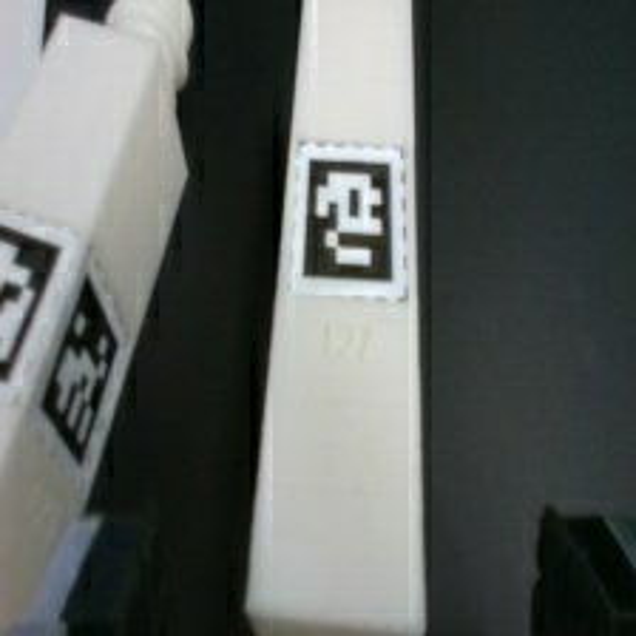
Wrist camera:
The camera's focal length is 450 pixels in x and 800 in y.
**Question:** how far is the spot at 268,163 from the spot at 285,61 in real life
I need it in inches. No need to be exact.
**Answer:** 1

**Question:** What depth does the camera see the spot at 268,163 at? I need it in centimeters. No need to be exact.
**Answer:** 15

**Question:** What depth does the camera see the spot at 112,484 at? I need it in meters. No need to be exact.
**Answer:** 0.12

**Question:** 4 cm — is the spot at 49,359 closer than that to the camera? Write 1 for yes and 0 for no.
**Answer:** 0

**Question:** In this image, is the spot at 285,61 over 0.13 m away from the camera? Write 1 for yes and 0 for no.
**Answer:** 1

